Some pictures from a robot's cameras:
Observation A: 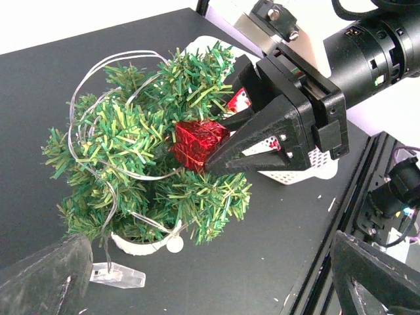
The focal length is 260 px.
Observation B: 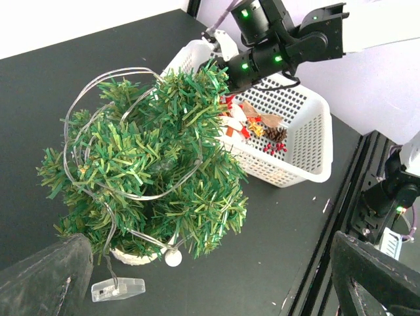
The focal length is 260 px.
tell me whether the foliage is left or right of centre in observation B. Left.
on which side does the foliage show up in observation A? Left.
